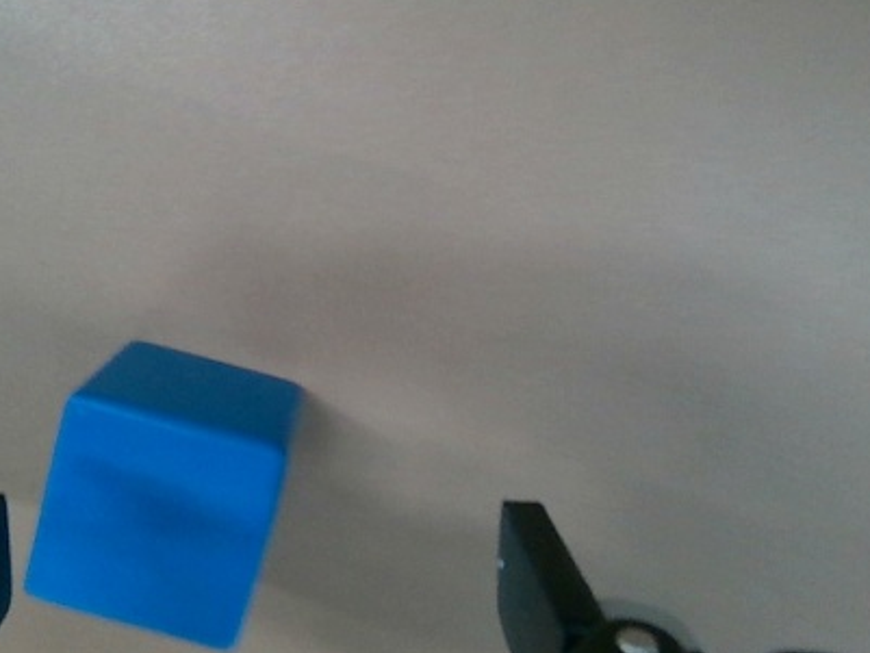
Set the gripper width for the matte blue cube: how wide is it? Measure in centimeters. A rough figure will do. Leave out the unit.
5
